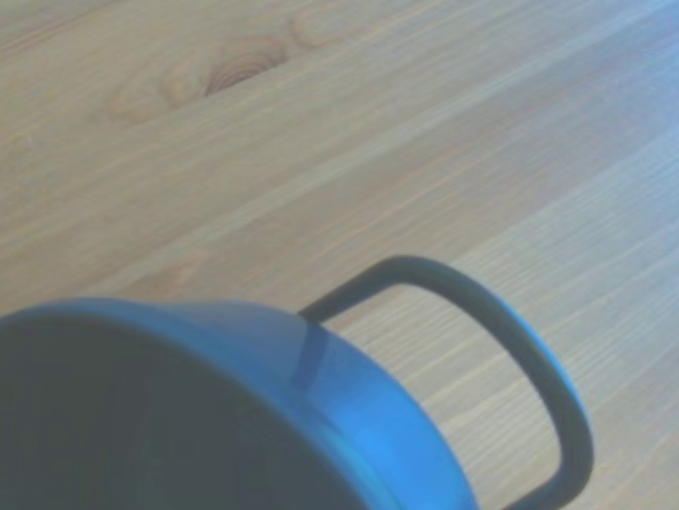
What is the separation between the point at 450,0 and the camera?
31.7 cm

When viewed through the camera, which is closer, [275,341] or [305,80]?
[275,341]

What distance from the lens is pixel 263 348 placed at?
4.83 inches

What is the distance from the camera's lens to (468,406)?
253 mm

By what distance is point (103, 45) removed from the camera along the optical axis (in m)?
0.270

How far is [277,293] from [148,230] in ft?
0.150

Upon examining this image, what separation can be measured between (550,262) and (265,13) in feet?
0.452

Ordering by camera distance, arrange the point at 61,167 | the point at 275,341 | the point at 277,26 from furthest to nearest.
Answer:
the point at 277,26
the point at 61,167
the point at 275,341

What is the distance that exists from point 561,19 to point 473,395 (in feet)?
0.547

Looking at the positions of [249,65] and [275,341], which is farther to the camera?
[249,65]

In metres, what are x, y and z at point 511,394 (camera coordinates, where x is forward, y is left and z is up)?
(0.258, -0.056, -0.046)

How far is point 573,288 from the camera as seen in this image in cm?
28.1

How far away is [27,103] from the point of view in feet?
0.833

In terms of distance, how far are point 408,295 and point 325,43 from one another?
10.1 centimetres

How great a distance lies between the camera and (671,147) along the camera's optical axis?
31.7 cm

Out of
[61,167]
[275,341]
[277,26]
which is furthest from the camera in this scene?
[277,26]

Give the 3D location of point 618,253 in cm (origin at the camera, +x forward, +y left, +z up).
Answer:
(29.2, -10.2, 0.1)

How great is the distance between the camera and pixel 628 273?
289 millimetres

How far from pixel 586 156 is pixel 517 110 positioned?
3.1cm

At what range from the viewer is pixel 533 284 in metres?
0.277

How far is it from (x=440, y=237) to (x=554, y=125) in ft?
0.236

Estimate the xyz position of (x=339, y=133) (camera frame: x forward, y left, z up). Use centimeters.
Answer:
(28.1, 0.0, 4.3)

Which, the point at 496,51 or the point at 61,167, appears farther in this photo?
the point at 496,51
